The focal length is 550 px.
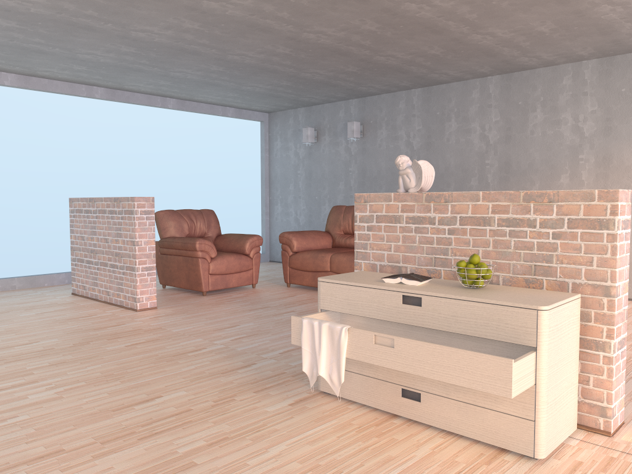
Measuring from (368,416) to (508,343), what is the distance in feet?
2.42

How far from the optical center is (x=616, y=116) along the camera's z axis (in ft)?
18.2

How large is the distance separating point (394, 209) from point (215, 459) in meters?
1.60

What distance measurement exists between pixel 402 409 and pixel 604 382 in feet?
2.88

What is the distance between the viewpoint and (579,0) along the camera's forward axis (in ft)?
13.2

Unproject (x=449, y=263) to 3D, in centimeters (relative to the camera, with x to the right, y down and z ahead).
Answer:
(69, 14, 283)

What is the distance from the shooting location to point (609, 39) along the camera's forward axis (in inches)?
195

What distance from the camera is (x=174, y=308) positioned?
17.1 feet

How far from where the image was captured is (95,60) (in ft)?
18.6

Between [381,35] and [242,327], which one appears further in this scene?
[381,35]

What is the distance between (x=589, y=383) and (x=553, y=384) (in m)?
0.37

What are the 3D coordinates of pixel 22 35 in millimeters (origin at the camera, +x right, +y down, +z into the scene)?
(-2572, -1766, 4797)

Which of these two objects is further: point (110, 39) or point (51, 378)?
point (110, 39)

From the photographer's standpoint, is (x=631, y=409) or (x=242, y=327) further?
(x=242, y=327)

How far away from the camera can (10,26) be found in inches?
180

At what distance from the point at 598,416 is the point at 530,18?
3.28 m

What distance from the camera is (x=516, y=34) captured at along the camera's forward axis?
481cm

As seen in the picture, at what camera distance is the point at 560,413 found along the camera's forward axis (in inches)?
87.1

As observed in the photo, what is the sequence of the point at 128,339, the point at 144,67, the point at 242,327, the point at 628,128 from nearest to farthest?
the point at 128,339
the point at 242,327
the point at 628,128
the point at 144,67

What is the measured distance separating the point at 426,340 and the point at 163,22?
3.42m

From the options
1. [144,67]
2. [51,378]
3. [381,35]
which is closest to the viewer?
[51,378]

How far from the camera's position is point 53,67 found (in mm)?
5943

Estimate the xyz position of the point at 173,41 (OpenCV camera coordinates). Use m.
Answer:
(-1.29, -1.78, 4.98)
